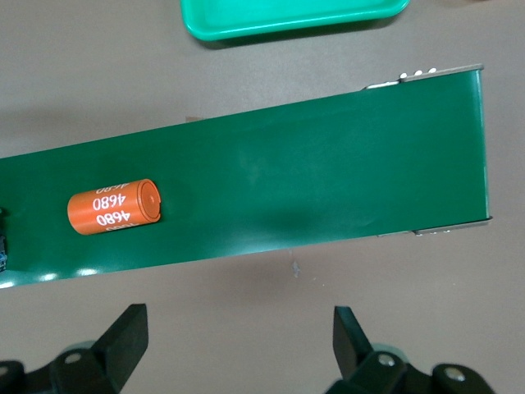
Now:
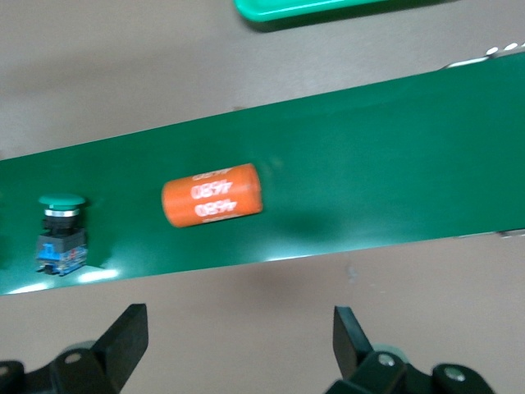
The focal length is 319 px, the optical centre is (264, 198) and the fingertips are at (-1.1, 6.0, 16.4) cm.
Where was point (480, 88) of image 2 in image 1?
[393, 107]
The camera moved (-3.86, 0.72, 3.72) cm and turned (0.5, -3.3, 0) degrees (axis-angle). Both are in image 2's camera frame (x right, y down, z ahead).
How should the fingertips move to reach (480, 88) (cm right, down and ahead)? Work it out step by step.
In image 1: (393, 107)
Lens distortion: small
Corrected for the turn = (393, 107) rotated by (-0.5, 3.3, 0) degrees = (415, 108)
Shift in x = 415 - 480 = -65 px
Pixels from centre = 415 - 264 = 151 px
Depth = (focal length * move right - pixels from centre * move ahead) / shift = (319 * (-3.86) - 151 * 3.72) / (-65) = (-1231.34 - 561.72) / (-65) = -1793.06 / (-65) = 27.6 cm
Right of the camera ~ 19.0 cm
Down from the camera ~ -9.6 cm
Offset = (right, down, depth) - fingertips = (19.0, -9.6, 27.6) - (-1.1, 6.0, 16.4) = (20.1, -15.6, 11.2) cm
Between the fingers? no
